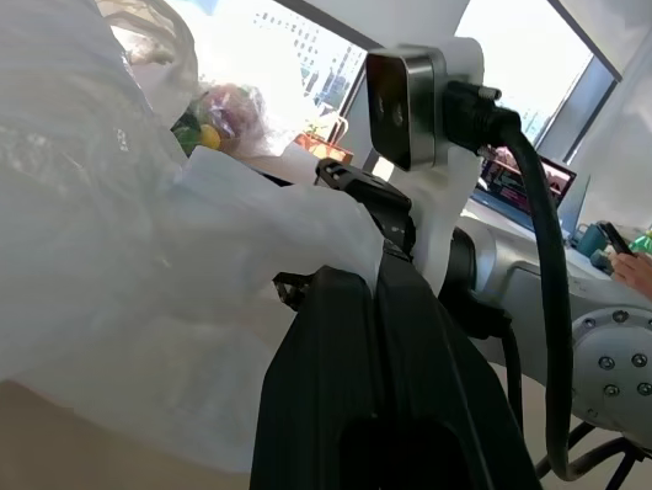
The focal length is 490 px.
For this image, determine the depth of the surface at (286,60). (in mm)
From the viewpoint of this photo, the surface at (286,60) is 728 mm away.
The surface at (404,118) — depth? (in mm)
In this image, the depth of the surface at (404,118) is roughly 170 mm.
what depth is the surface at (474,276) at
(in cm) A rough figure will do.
The surface at (474,276) appears at a camera distance of 22 cm.
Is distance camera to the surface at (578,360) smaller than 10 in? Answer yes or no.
yes
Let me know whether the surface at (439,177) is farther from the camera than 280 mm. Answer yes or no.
no
